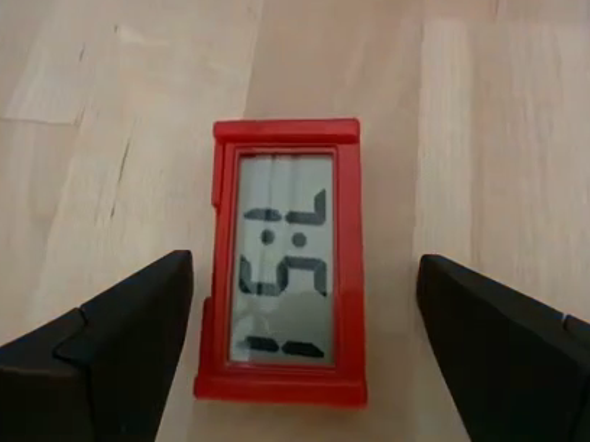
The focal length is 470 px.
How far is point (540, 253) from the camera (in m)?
0.104
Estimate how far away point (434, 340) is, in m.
0.097
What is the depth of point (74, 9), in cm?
14.1
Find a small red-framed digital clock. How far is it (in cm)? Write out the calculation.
Position in the image: (282, 321)
Endpoints: (280, 120), (280, 402)
Span in the image = 402 - 120 = 282 px
True span ≈ 6.0 cm
Distance from the camera = focal length · true span / span in the image = 470 · 6.0 / 282 = 10.0 cm
